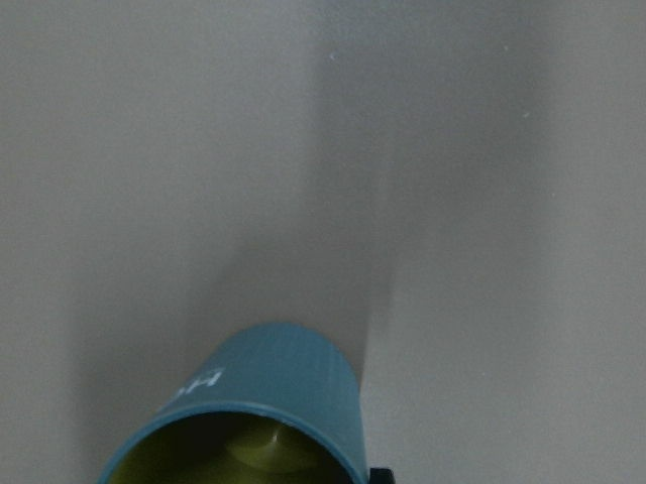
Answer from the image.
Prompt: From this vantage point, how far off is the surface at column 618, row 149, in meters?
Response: roughly 0.211 m

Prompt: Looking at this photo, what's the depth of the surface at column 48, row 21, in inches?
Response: roughly 8.4 in

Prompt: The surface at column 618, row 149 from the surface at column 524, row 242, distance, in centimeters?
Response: roughly 5.9 cm

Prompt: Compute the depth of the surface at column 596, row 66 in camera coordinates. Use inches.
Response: roughly 8.2 in

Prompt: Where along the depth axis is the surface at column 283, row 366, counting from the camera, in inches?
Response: roughly 6.5 in

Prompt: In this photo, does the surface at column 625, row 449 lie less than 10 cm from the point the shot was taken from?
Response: no

